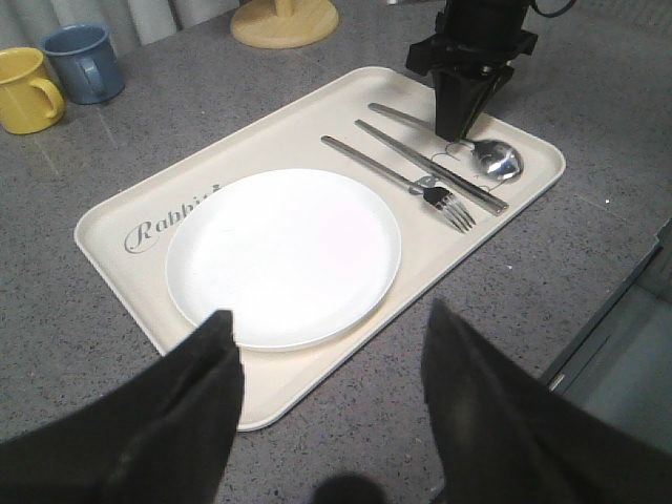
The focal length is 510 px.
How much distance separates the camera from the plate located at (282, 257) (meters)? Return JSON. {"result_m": 0.413}
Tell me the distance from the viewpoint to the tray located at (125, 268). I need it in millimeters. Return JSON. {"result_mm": 421}
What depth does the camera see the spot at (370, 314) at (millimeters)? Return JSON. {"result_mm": 373}
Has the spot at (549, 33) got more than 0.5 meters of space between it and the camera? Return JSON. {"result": true}
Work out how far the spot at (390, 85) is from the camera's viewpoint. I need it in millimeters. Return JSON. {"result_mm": 585}
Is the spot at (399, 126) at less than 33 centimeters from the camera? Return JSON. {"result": false}
